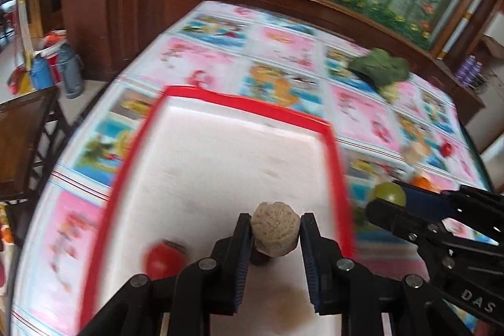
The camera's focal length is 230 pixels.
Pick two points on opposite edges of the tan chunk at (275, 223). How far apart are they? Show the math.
Physical size ~ 2.8 cm
Opposite edges: (275, 202), (275, 257)
Apparent size = 257 - 202 = 55 px
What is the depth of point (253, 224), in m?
0.109
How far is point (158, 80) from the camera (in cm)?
25.8
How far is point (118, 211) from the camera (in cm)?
15.5
